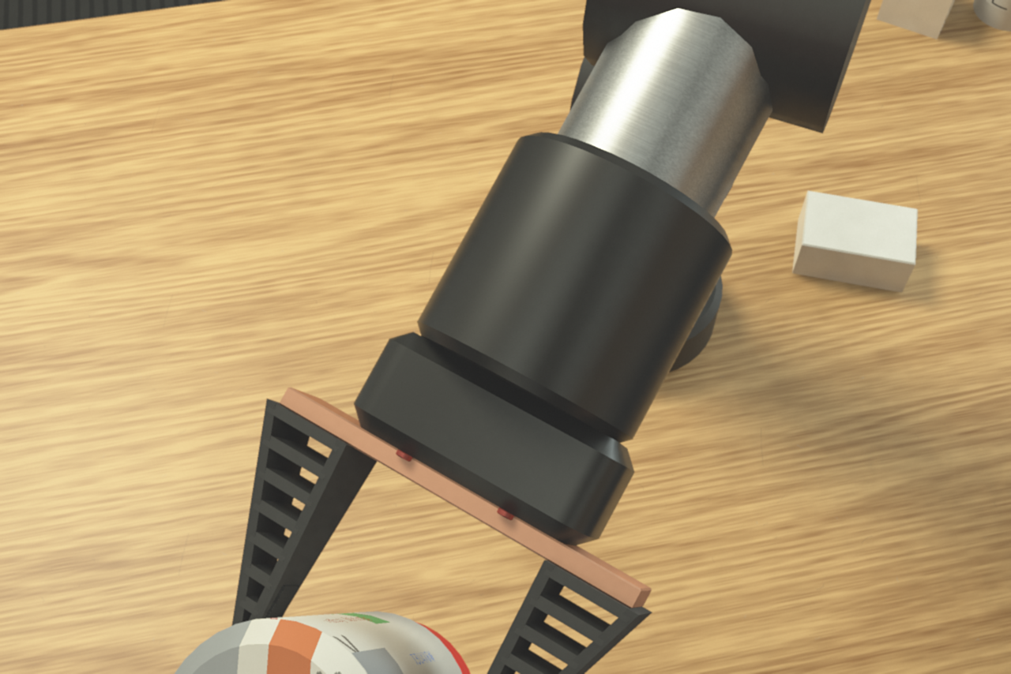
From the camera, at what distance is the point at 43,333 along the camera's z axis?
674 mm

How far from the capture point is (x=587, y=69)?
0.519 m

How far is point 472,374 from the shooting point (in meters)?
0.339

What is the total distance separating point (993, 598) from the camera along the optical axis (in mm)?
590

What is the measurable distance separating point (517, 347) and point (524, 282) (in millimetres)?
18

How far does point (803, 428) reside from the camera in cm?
64.3

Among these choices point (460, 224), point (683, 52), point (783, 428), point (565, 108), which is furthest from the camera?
point (565, 108)

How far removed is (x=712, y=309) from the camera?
0.645m

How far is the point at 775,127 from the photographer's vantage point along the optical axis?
2.511 feet

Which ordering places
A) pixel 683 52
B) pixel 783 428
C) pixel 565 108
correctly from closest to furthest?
1. pixel 683 52
2. pixel 783 428
3. pixel 565 108

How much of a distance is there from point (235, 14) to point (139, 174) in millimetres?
151

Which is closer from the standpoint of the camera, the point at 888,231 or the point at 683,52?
the point at 683,52

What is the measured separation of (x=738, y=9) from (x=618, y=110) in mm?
42

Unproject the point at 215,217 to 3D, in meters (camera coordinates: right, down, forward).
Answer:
(-0.174, -0.072, 0.721)

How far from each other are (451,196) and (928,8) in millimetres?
346

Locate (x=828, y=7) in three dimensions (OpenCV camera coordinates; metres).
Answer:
(0.086, -0.088, 0.320)

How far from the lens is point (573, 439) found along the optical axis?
12.85 inches

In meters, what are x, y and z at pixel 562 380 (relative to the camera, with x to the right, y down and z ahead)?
(0.015, 0.011, 0.315)

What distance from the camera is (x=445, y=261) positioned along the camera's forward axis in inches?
27.71

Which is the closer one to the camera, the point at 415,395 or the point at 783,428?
the point at 415,395

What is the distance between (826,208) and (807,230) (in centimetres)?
2.0
